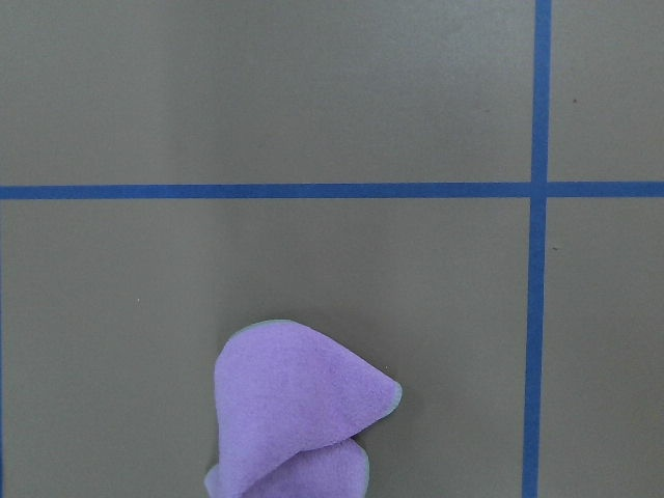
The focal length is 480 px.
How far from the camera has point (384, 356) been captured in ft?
1.07

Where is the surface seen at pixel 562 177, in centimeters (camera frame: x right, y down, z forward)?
(14.8, -4.5, 30.9)

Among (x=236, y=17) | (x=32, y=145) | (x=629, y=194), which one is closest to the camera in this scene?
(x=629, y=194)

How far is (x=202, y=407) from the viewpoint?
34.4 cm

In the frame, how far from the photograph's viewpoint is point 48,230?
13.92 inches

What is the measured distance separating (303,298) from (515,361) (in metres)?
0.15

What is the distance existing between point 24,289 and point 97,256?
0.210ft

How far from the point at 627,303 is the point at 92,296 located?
36.7cm

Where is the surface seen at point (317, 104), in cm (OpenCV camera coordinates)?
(-1.0, -9.7, 32.6)

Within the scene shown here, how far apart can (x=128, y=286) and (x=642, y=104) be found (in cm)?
36.7

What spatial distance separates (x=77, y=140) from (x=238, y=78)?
0.13 meters

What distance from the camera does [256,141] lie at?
33.2 cm

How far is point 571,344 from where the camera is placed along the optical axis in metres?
0.31

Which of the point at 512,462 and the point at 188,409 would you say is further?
the point at 188,409

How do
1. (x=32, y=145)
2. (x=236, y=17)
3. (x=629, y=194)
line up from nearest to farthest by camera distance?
(x=629, y=194) → (x=236, y=17) → (x=32, y=145)

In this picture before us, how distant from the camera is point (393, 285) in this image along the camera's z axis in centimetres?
32.5

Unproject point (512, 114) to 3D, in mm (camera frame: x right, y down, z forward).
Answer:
(116, -86, 311)

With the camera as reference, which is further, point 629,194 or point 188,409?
point 188,409

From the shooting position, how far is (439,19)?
315mm

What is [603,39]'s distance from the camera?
0.30 m

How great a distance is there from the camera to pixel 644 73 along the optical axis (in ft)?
0.99

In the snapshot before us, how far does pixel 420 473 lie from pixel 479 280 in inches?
5.41
